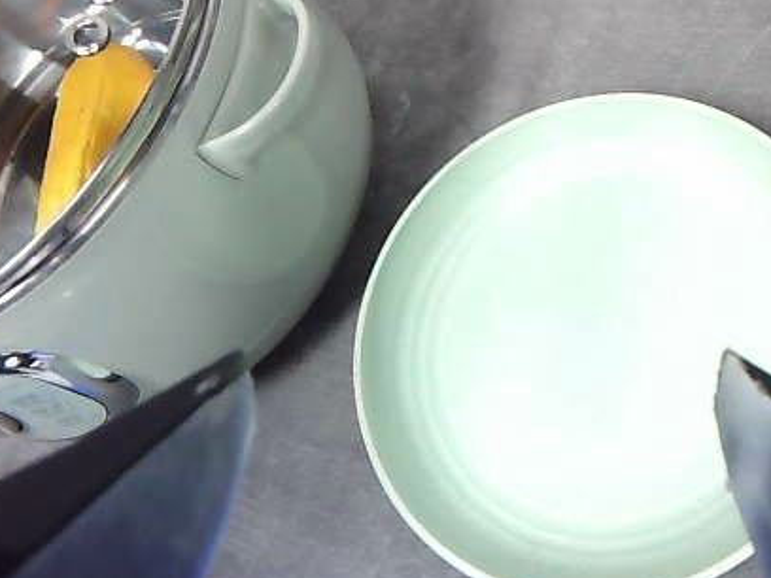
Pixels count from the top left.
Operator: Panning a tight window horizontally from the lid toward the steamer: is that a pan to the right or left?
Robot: right
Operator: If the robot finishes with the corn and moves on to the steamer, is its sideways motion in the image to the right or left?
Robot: right
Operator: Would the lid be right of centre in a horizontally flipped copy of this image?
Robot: yes
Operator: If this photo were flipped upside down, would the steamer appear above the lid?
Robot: yes
